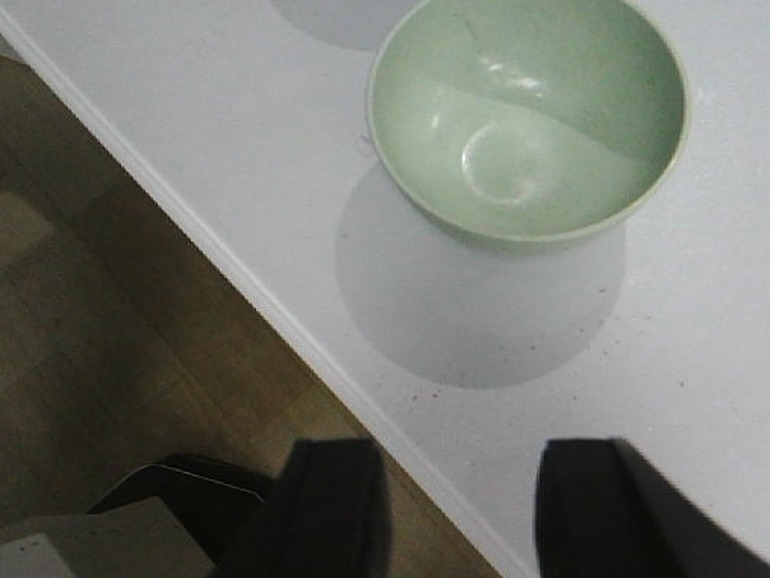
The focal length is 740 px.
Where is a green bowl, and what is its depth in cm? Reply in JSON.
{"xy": [526, 102], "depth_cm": 36.0}
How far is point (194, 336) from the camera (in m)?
1.20
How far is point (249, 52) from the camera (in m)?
0.39
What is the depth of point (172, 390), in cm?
116.7
